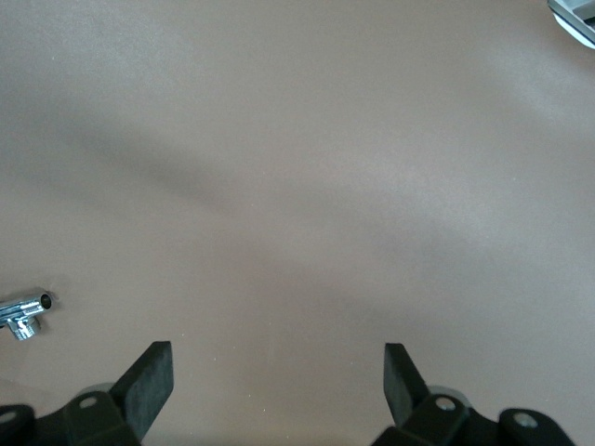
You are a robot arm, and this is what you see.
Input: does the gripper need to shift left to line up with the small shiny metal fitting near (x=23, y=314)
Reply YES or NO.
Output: YES.
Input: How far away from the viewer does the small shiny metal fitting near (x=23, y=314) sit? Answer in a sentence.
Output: The small shiny metal fitting near (x=23, y=314) is at a depth of 32.0cm.
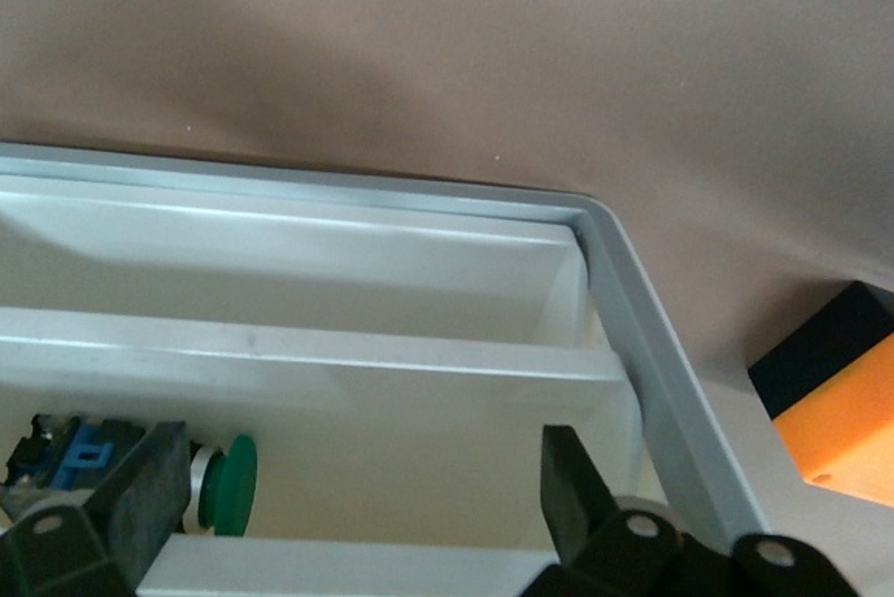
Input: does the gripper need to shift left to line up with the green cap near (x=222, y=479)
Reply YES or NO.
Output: YES.
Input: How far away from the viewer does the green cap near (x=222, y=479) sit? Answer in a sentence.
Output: The green cap near (x=222, y=479) is at a depth of 20.1cm.
